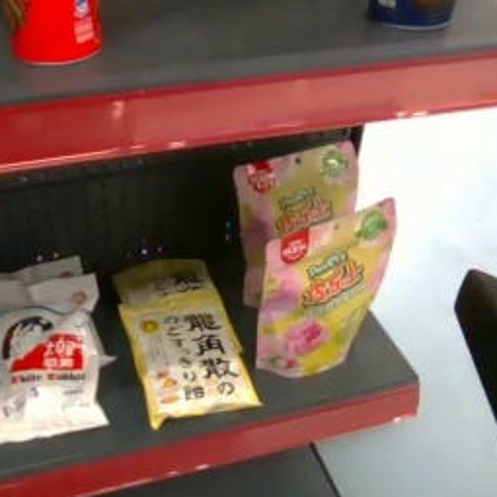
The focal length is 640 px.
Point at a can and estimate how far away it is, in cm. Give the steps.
Location: (61, 10)
Opposite edges: (6, 14), (98, 14)
Size in the image = 98 - 6 = 92 px
Actual size ~ 6.2 cm
Distance = focal length * actual size / size in the image = 640 * 6.2 / 92 = 43.1 cm
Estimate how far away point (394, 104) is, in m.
0.47
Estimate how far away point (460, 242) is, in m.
2.02
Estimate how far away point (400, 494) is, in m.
1.37
